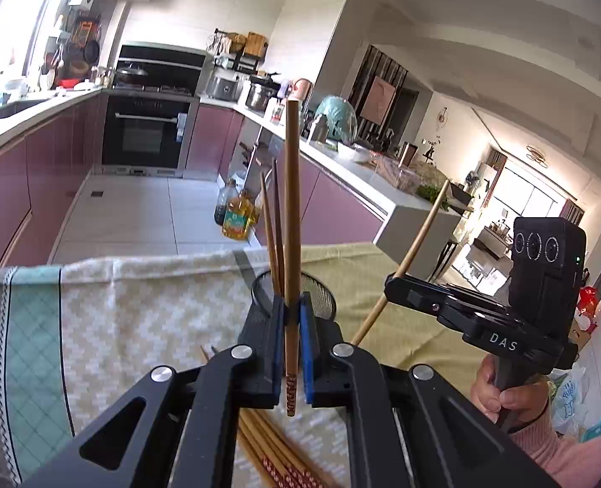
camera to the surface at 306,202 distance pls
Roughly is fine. Approx. 1.2 meters
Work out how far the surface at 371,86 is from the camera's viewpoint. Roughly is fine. Approx. 3.1 meters
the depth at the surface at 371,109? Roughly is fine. Approx. 3.3 meters
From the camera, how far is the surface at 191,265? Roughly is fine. Approx. 0.3 meters
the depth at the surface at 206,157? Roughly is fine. Approx. 2.2 meters
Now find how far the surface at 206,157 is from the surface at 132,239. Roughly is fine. Approx. 1.2 meters
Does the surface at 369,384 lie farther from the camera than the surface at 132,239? No
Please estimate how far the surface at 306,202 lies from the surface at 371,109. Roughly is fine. Approx. 3.0 meters
